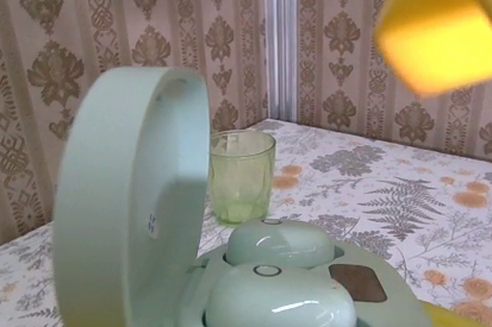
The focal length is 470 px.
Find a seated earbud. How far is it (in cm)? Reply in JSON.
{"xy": [294, 309], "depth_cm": 6.0}
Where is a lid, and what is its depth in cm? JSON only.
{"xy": [130, 196], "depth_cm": 4.9}
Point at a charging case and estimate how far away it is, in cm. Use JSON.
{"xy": [112, 262], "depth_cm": 4.8}
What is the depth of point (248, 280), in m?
0.065
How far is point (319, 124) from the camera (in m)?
0.890
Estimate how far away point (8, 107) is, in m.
0.484
